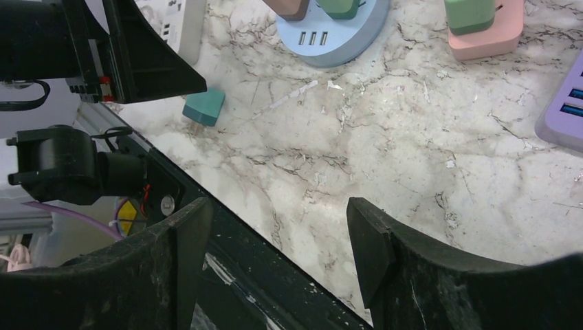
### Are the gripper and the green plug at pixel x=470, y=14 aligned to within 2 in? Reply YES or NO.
NO

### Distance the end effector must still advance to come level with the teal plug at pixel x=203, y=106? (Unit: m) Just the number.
0.206

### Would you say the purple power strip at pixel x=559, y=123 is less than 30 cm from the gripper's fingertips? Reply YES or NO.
YES

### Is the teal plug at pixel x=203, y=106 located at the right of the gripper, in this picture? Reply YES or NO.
NO

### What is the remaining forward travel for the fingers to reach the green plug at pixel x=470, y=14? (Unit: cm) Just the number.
10.8

